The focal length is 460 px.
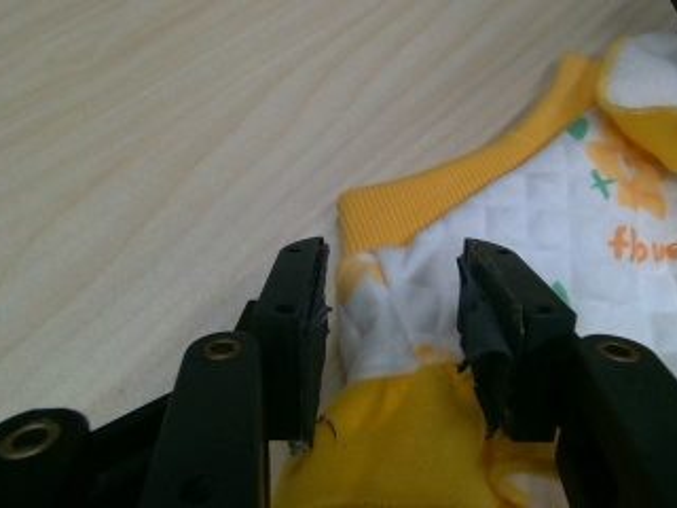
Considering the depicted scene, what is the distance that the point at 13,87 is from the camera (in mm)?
159

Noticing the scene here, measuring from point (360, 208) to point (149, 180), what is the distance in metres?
0.07

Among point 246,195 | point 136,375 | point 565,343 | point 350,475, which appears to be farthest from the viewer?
point 246,195

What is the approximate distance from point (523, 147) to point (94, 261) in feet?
0.44

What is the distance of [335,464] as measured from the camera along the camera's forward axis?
0.321 ft

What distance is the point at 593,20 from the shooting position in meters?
0.18

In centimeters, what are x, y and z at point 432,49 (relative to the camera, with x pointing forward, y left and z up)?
(17.1, -3.5, 7.7)

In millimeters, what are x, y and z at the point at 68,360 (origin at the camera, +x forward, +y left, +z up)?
(125, 72, -29)

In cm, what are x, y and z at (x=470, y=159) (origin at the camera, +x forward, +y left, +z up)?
(12.8, -3.7, 2.6)

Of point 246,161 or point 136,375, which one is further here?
point 246,161

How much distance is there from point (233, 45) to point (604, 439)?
16.7 centimetres

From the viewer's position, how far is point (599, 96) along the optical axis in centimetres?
13.8

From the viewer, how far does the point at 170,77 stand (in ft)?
0.53

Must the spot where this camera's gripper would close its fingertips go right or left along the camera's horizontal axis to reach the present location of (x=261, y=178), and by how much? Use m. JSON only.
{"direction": "left", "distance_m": 0.038}

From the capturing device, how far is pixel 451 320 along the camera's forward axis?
0.10 meters

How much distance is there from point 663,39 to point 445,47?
0.07 meters

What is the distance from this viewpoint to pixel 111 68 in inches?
6.44

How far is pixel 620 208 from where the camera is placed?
13.2 cm

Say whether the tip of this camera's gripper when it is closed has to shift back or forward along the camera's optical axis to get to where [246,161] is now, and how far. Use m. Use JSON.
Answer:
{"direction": "forward", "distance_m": 0.037}

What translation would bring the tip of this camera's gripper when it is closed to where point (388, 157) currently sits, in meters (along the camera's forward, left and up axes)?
(0.039, -0.003, 0.040)

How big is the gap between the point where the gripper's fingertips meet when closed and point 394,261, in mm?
11

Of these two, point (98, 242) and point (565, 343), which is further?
point (98, 242)

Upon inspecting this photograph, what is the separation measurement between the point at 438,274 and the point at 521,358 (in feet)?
0.11

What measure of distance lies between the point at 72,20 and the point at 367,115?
0.377 ft

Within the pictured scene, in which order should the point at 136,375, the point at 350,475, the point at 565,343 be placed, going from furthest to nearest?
the point at 136,375 > the point at 350,475 > the point at 565,343

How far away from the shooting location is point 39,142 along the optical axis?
5.95 inches

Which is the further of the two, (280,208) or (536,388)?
(280,208)
